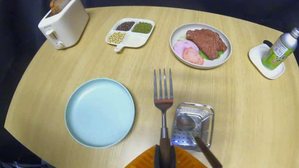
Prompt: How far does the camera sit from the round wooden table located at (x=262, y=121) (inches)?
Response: 12.1 in

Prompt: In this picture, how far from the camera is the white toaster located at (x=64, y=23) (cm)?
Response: 42.7 cm

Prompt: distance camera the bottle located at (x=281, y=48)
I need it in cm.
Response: 28.5 cm

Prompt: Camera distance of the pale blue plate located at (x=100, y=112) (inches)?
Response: 14.8 in

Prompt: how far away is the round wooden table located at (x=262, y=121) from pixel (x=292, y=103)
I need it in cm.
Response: 15.3 cm

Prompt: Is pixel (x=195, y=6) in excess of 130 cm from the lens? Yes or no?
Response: no

